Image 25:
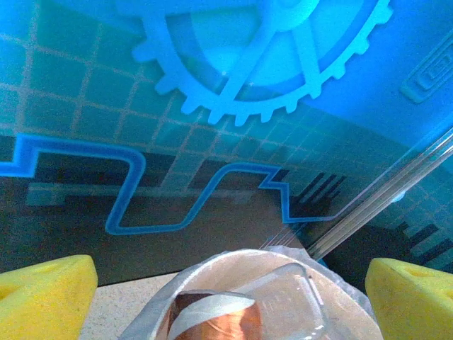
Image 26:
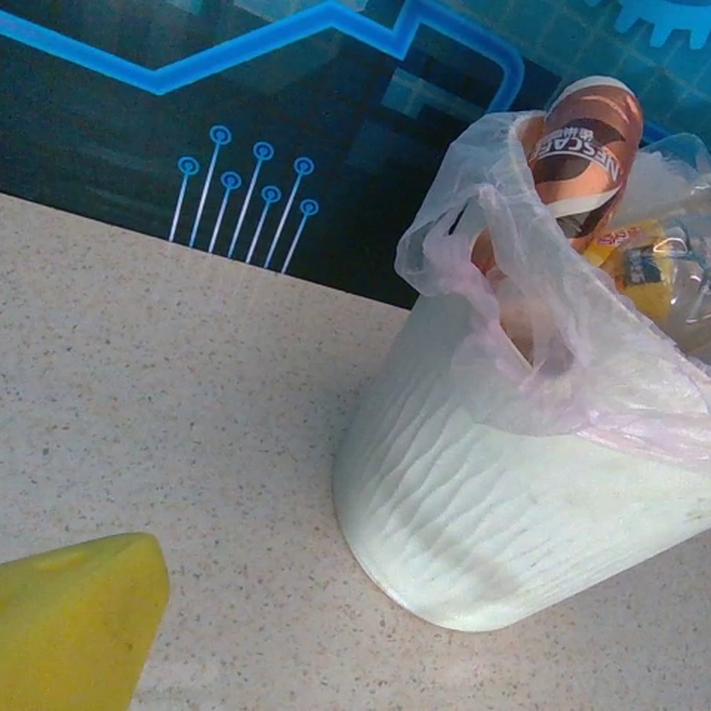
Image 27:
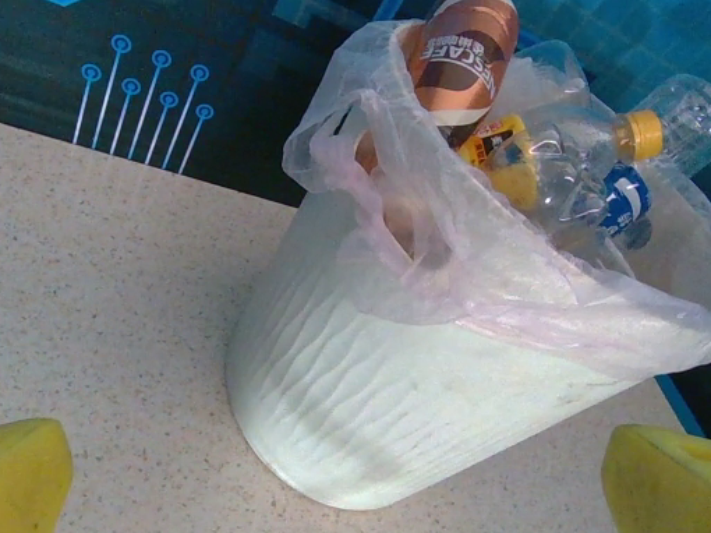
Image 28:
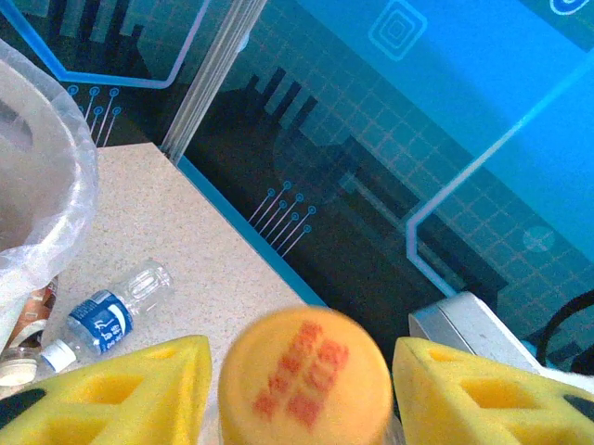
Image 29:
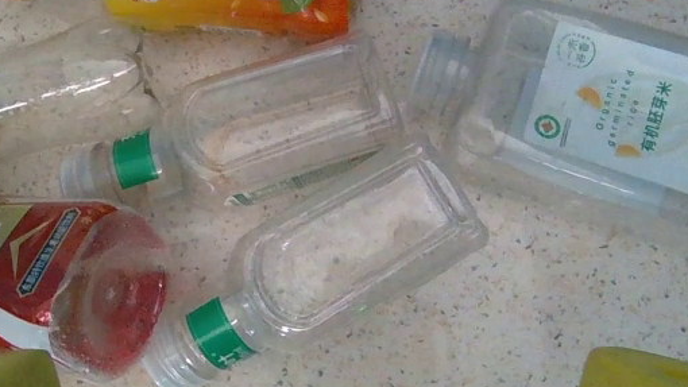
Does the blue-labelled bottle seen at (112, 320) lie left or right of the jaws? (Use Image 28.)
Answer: Left.
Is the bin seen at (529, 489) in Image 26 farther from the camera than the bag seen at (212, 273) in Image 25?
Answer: Yes.
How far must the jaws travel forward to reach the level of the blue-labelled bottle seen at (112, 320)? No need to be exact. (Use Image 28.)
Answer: Approx. 10 in.
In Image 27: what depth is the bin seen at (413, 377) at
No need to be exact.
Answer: Approx. 12 in.
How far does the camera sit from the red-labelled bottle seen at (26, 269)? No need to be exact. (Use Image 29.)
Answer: Approx. 8 in.
